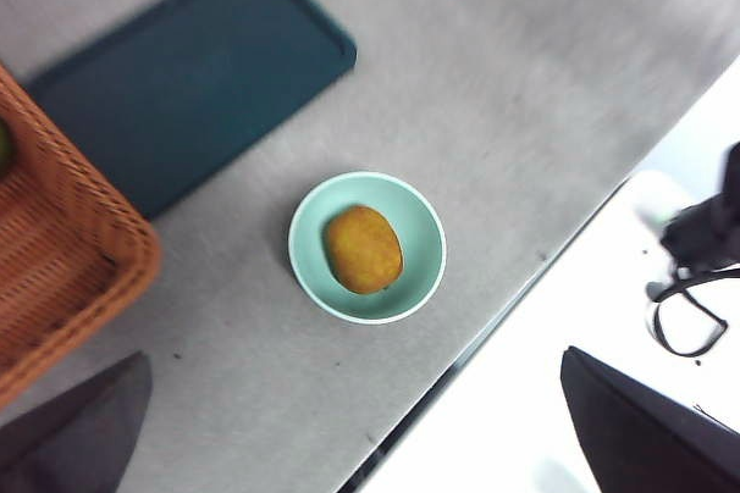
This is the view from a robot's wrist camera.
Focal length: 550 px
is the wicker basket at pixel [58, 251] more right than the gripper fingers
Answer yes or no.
no
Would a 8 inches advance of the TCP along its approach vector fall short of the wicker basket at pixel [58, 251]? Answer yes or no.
yes
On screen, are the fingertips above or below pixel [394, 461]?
above
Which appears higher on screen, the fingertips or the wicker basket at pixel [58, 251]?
the wicker basket at pixel [58, 251]
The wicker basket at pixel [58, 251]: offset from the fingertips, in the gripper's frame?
left 9.0 inches, down 3.6 inches and forward 11.3 inches
